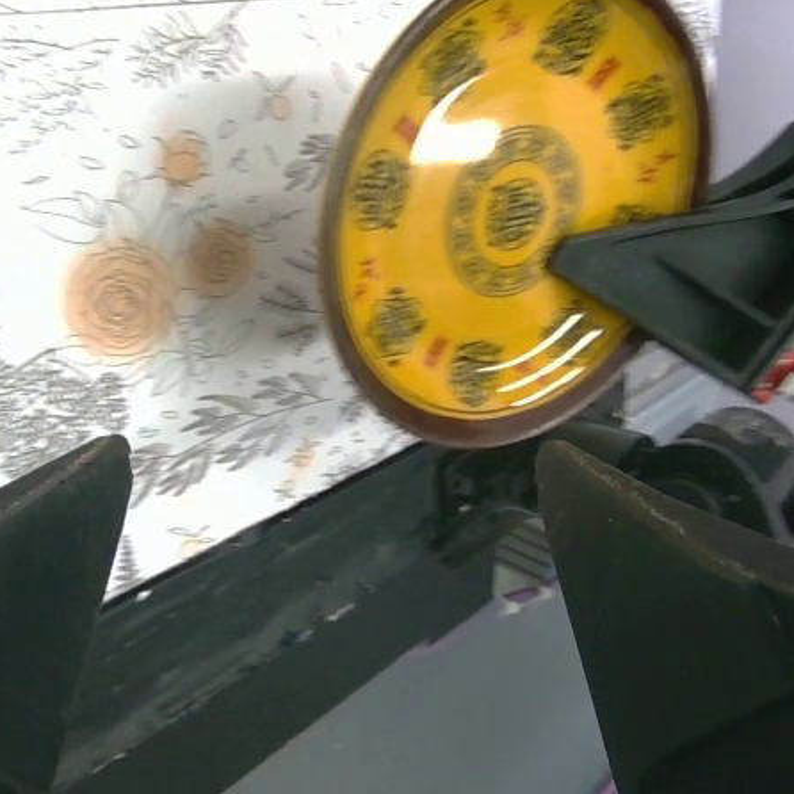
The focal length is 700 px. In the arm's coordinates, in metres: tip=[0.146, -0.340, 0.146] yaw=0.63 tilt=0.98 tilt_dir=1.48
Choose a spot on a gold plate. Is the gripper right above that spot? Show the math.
Gold plate: at (533, 113)
Going straight down, the gripper lands at: (75, 371)
Gap right in the image: about 0.101 m
Gap up in the image: about 0.082 m
Image right, in the arm's axes = (cos(yaw), sin(yaw)) = (cos(0.63), sin(0.63)) = (0.808, 0.589)
Image up, in the arm's axes = (-sin(yaw), cos(yaw)) = (-0.589, 0.808)
Move = gap right * image right + gap up * image up = 0.101 * (0.808, 0.589) + 0.082 * (-0.589, 0.808) = (0.033, 0.126) m
Target = tip + move = (0.146, -0.340) + (0.033, 0.126) = (0.179, -0.214) m
Length of the move = sqrt(0.033^2 + 0.126^2) = 0.130 m
Lined up (within 0.02 m)? 0.130 >= 0.02, so no
